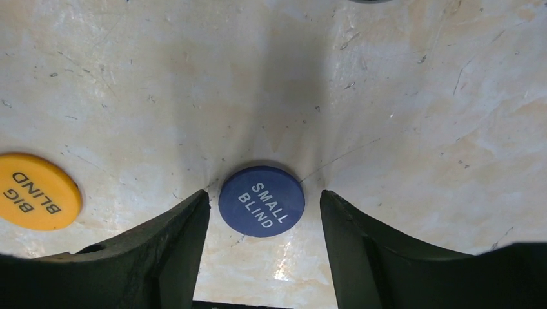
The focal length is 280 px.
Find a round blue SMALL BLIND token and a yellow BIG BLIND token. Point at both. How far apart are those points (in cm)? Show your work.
Round blue SMALL BLIND token: pixel (260, 199), depth ≈ 14.8 cm
Yellow BIG BLIND token: pixel (40, 196), depth ≈ 14.6 cm
Offset in the image plane ≈ 11.7 cm
Depth offset = 14.8 - 14.6 = 0.2 cm
Straight-line distance = √(offset in the image plane² + depth offset²) = √(11.7² + 0.2²) = 11.7 cm
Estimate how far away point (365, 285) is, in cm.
8.0
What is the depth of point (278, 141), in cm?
14.0
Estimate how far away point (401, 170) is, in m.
0.151
